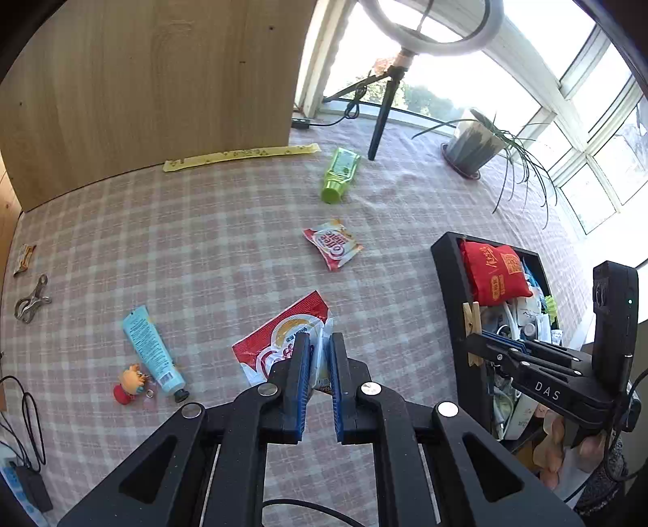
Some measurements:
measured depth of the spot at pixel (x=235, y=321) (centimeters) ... 22.6
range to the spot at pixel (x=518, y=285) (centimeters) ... 25.6
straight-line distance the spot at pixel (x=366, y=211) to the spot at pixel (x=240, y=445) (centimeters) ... 31.4
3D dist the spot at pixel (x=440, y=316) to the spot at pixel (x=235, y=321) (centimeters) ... 23.9
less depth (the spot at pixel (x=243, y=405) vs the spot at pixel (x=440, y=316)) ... spot at pixel (x=243, y=405)
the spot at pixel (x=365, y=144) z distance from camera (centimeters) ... 39.7
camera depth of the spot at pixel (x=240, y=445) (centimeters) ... 5.3
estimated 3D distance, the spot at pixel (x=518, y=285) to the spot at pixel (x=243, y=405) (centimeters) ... 34.4
